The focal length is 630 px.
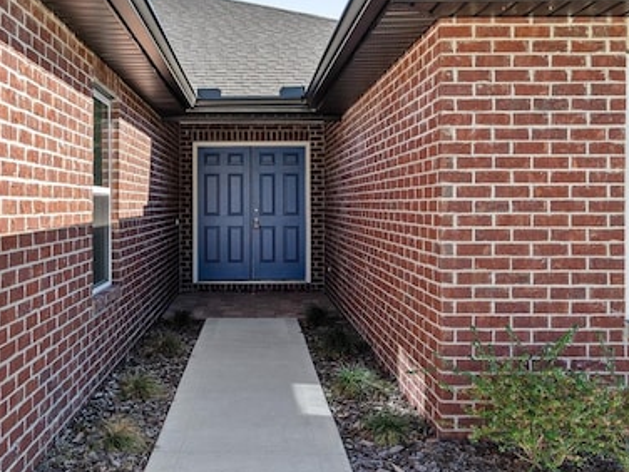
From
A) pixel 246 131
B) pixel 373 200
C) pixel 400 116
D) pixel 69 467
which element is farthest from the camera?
pixel 246 131

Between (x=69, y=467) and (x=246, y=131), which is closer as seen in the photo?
(x=69, y=467)

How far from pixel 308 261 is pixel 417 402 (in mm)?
5735

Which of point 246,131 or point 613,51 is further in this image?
point 246,131

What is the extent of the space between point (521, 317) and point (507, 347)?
0.20 meters

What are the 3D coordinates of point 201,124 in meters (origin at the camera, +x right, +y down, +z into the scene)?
(-1.79, -1.76, 9.74)

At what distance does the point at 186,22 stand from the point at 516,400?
1021 cm

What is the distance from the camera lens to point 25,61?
3354 mm

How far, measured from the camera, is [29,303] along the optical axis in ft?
11.2

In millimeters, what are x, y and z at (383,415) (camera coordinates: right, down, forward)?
(452, 1202, 4308)

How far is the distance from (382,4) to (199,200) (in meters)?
6.72

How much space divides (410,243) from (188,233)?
587 cm

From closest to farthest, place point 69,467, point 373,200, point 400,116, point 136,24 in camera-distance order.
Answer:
point 69,467
point 136,24
point 400,116
point 373,200

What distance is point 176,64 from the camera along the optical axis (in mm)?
5892

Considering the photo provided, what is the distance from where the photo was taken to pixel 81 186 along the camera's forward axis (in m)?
4.57

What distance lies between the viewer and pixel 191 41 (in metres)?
10.9

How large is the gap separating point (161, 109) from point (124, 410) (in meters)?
4.61

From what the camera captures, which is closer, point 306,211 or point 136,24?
point 136,24

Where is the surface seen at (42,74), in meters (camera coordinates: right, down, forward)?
(-1.65, -0.98, 3.64)

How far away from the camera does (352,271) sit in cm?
757

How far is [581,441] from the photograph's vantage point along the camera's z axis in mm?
3515

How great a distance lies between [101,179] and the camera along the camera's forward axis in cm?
561

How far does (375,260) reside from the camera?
621 cm
